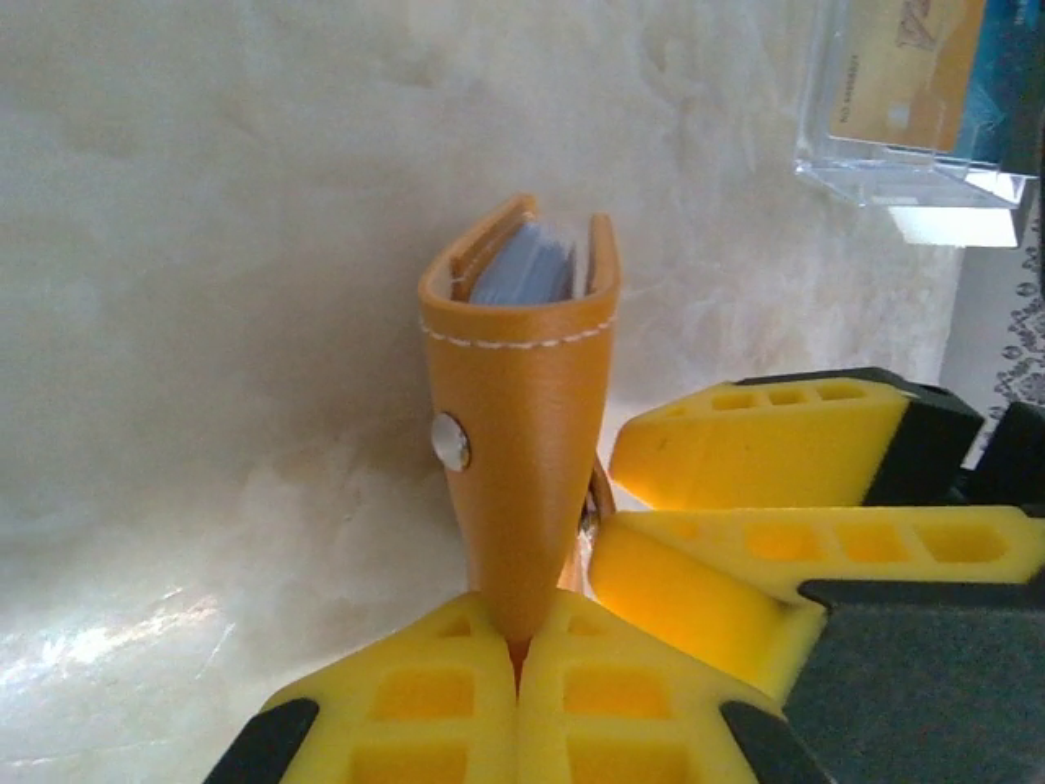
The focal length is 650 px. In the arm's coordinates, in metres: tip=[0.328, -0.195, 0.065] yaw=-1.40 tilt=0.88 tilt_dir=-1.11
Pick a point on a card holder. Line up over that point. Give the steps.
Card holder: pixel (523, 410)
Going straight down, the gripper lands at: (323, 533)
Offset right in the image ~ -0.015 m (as if seen from straight overhead; perspective puts the point's pixel right of the landing spot)
Offset up in the image ~ 0.039 m
Image right, in the arm's axes = (cos(yaw), sin(yaw)) = (cos(-1.40), sin(-1.40)) = (0.170, -0.985)
Image up, in the arm's axes = (-sin(yaw), cos(yaw)) = (0.985, 0.170)
Move = offset right * image right + offset up * image up = -0.015 * (0.170, -0.985) + 0.039 * (0.985, 0.170) = (0.036, 0.021) m
Goal = tip + move = (0.328, -0.195) + (0.036, 0.021) = (0.364, -0.174) m
Length of the move = sqrt(0.036**2 + 0.021**2) = 0.042 m
Already lined up (within 0.02 m)? 0.042 >= 0.02, so no
